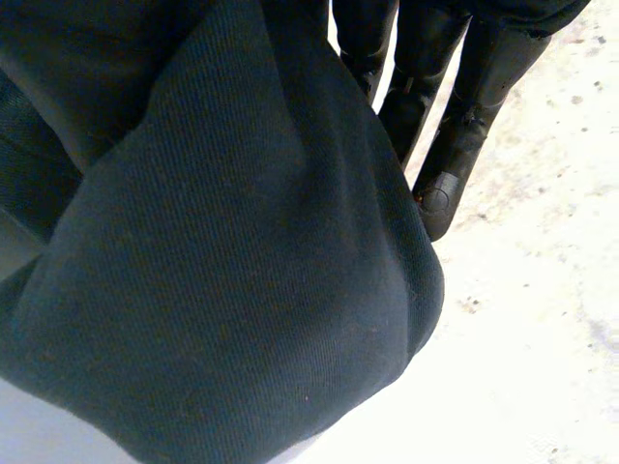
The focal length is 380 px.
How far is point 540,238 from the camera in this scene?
490 millimetres

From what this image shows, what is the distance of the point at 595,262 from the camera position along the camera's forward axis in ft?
1.523

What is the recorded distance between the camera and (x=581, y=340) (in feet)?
1.521

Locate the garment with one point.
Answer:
(213,251)

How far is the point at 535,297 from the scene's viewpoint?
48.8 centimetres

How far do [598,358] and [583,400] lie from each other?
0.055 m

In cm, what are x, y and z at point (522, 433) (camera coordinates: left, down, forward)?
(-27.6, 26.1, 48.0)

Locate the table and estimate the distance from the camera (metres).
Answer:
(542, 338), 0.481 metres

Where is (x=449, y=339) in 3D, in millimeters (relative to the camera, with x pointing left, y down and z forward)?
(-198, 154, 525)

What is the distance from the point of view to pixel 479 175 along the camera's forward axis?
1.730 ft

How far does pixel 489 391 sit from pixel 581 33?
1.588ft

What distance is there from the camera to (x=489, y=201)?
20.42 inches

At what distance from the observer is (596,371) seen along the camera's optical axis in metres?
0.456

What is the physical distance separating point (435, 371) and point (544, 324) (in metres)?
0.152

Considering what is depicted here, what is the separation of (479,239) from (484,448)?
27.3cm

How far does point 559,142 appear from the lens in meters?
0.490
